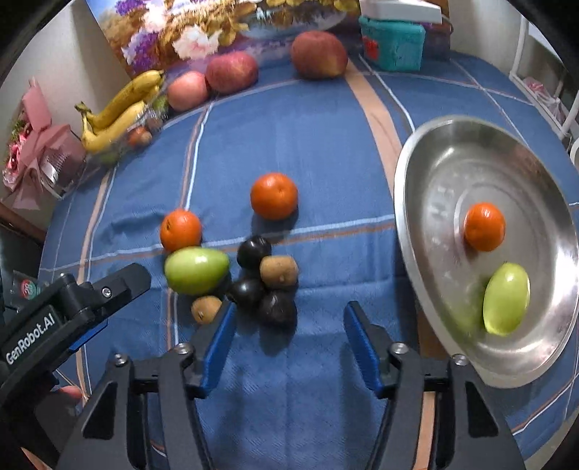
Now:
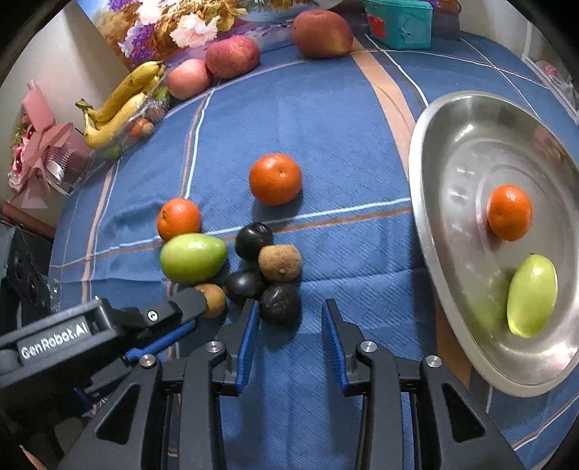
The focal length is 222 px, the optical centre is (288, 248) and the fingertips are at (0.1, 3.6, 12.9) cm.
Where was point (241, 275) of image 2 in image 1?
[242, 283]
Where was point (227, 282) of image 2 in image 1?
[230, 290]
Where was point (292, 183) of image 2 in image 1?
[290, 200]
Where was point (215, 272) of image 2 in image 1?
[219, 282]
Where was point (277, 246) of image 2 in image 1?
[277, 258]
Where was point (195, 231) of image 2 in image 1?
[197, 242]
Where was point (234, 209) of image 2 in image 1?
[233, 221]
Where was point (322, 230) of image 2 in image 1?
[316, 243]
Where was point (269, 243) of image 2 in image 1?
[268, 254]
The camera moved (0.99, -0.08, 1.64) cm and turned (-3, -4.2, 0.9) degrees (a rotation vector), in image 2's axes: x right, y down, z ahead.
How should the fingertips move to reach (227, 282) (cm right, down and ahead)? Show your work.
Same point in image 1: (230, 290)
Lens distortion: small
With the camera's turn undone = (230, 290) rotated by (3, 4.2, -0.9) degrees = (248, 278)
Parallax in x = 248 - 227 = 21 px
Pixels from centre = 248 - 288 = -40 px
Depth = (focal length · move right - pixels from centre · move ahead) / parallax = (222 · 0.99 - (-40) · 1.64) / 21 = (219.78 - (-65.6)) / 21 = 285.38 / 21 = 13.6 cm
Right of the camera ≈ -3.9 cm
Down from the camera ≈ 2.1 cm
Offset = (right, down, depth) - fingertips = (-3.9, 2.1, 13.6) - (0.1, 3.6, 12.9) = (-4.0, -1.5, 0.7) cm
Between the fingers? maybe
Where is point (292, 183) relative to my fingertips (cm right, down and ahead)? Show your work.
Same point in image 1: (290, 200)
Lens distortion: small
With the camera's turn undone = (290, 200) rotated by (3, 4.2, -0.9) degrees = (306, 187)
Parallax in x = 306 - 292 = 14 px
Pixels from centre = 306 - 288 = 18 px
Depth = (focal length · move right - pixels from centre · move ahead) / parallax = (222 · 0.99 - 18 · 1.64) / 14 = (219.78 - 29.52) / 14 = 190.26 / 14 = 13.6 cm
Right of the camera = (x - centre x) · depth / focal length = (292 - 288) · 13.6 / 222 = 0.2 cm
Down from the camera = (y - centre y) · depth / focal length = (183 - 248) · 13.6 / 222 = -4.0 cm
Offset = (right, down, depth) - fingertips = (0.2, -4.0, 13.6) - (0.1, 3.6, 12.9) = (0.1, -7.6, 0.7) cm
Between the fingers? no
